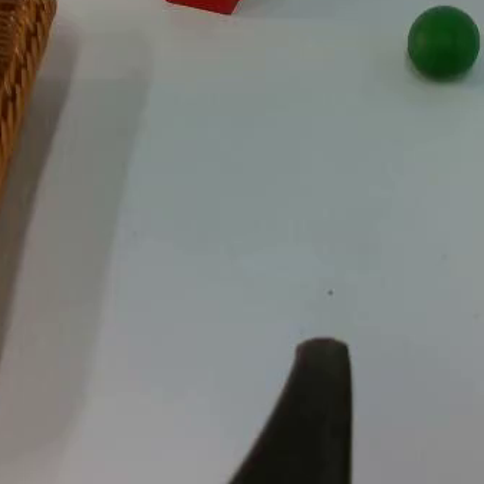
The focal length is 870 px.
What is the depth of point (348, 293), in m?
0.440
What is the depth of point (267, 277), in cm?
44.7
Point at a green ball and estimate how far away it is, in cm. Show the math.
Position in the image: (441, 43)
Edge pixels: (443, 6), (443, 81)
Size in the image = 81 - 6 = 75 px
True size ~ 4.5 cm
Distance from the camera = focal length * true size / size in the image = 870 * 4.5 / 75 = 52.2 cm
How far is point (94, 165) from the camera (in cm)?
50.0
